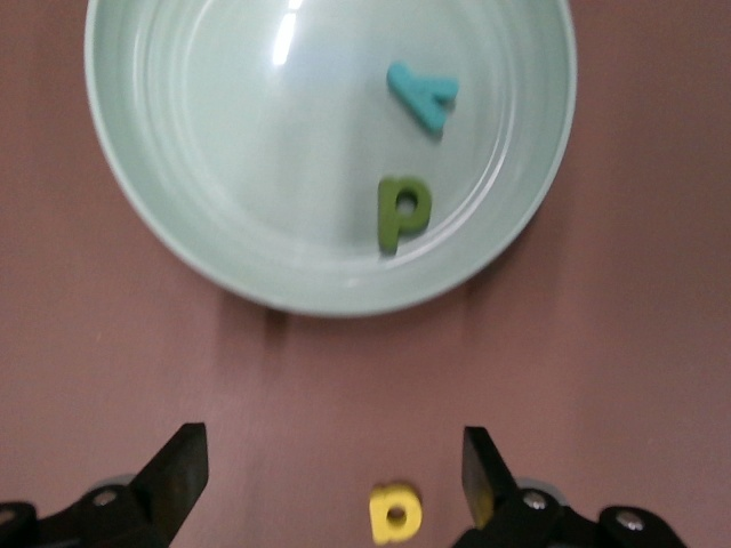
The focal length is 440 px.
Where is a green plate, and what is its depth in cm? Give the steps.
Pixel: (170, 217)
Edge pixels: (106, 158), (561, 158)
Size in pixels = 561 - 106 = 455 px
Real size ≈ 18.5 cm
Distance from the camera = focal length * real size / size in pixels = 440 * 18.5 / 455 = 17.9 cm
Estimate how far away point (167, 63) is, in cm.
18.7
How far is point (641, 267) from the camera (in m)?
0.223
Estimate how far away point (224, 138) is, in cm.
19.5
